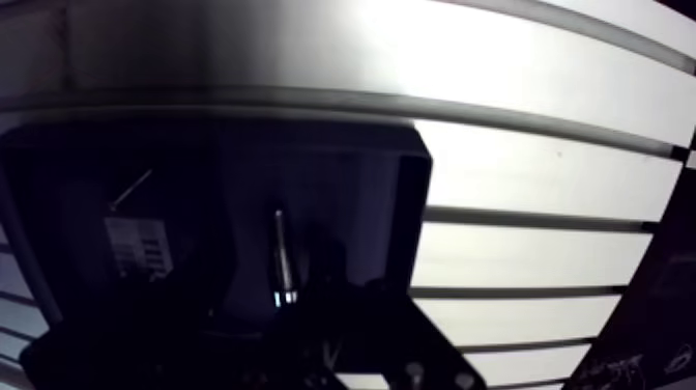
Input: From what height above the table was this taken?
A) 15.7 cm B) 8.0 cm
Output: A) 15.7 cm
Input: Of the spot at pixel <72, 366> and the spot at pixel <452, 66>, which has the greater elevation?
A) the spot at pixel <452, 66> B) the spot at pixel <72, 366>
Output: B) the spot at pixel <72, 366>
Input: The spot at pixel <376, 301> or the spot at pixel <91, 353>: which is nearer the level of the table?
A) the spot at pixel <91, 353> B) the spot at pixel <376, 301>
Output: B) the spot at pixel <376, 301>
